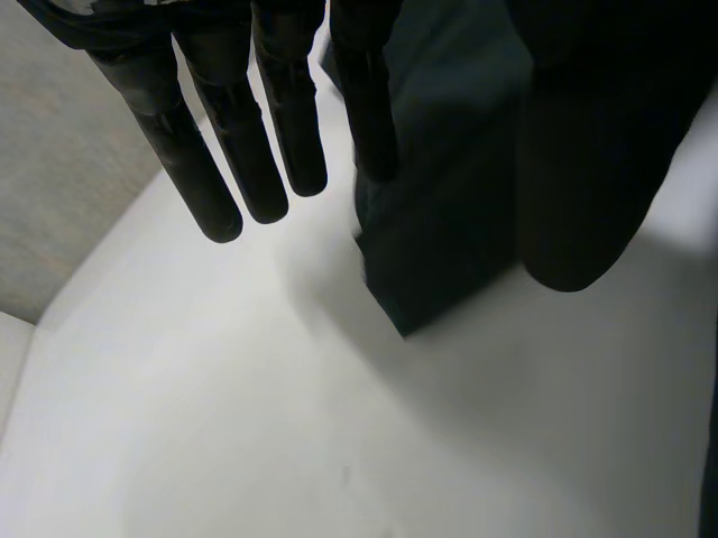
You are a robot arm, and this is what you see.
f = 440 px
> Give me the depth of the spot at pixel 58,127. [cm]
53.6
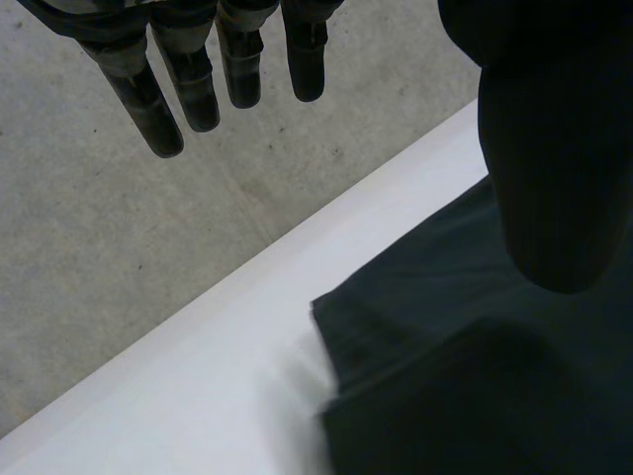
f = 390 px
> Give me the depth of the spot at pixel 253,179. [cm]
68.9
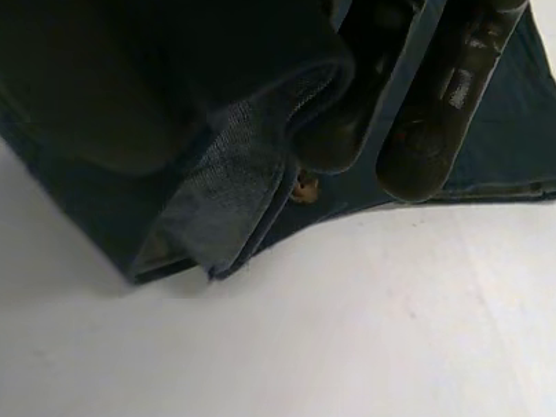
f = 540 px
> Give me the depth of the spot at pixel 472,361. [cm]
25.4
